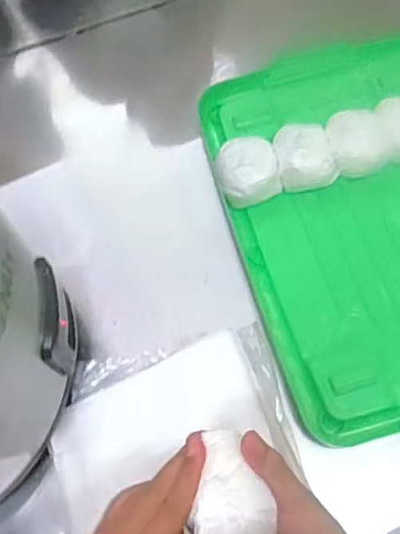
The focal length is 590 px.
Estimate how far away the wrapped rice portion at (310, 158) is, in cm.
77.3
